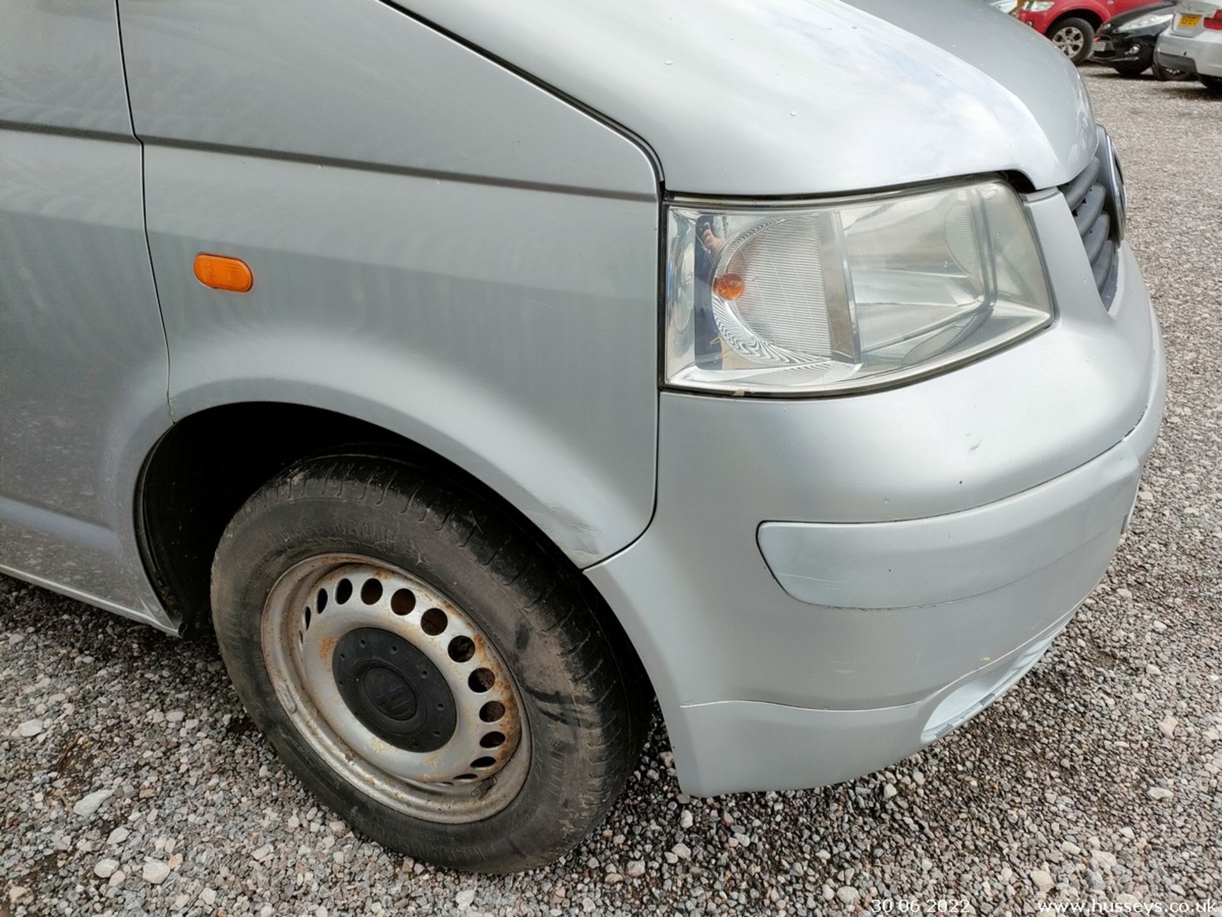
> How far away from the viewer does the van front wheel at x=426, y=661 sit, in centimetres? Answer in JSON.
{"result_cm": 186.7}
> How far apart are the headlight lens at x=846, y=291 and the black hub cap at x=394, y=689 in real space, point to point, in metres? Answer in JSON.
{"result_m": 0.839}
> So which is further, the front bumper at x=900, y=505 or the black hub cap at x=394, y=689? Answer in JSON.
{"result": "black hub cap"}
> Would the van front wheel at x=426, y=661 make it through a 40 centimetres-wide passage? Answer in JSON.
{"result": false}
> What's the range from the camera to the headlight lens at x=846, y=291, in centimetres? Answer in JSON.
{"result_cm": 153.8}
